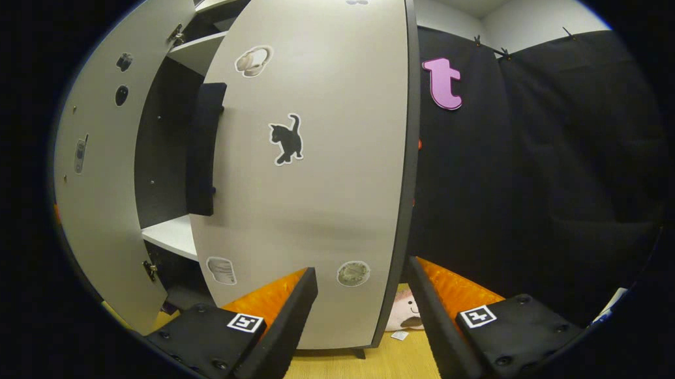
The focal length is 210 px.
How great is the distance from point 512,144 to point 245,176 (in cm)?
108.2

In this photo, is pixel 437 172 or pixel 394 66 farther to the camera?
pixel 437 172

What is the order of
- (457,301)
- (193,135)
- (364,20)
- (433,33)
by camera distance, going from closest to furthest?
(457,301), (193,135), (364,20), (433,33)

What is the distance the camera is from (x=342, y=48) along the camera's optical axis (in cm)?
19.3

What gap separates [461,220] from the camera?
77.8 cm

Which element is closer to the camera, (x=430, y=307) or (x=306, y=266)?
(x=430, y=307)

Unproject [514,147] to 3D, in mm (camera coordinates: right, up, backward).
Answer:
(831, 212, -700)

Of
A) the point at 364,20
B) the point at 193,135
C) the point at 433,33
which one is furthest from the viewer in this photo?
the point at 433,33

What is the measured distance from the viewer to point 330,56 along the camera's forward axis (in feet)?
0.634

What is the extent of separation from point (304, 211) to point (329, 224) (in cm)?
3.0

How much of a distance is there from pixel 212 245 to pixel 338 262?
14.7cm

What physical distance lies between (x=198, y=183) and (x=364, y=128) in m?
0.178

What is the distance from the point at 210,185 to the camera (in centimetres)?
16.8

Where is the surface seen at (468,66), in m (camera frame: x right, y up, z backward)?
(0.634, 0.685, -0.700)

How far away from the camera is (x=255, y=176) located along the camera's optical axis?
0.654 feet

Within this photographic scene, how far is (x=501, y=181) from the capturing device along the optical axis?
0.739 m

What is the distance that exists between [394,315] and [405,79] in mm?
617

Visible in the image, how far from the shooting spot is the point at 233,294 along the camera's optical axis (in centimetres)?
21.5

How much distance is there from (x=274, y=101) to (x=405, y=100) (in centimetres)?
14.6

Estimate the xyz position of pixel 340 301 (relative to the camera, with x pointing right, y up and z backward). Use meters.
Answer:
(0.001, -0.163, -0.233)

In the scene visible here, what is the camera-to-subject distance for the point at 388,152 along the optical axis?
8.38 inches

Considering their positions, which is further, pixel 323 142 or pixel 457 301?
pixel 323 142

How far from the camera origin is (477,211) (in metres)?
0.767
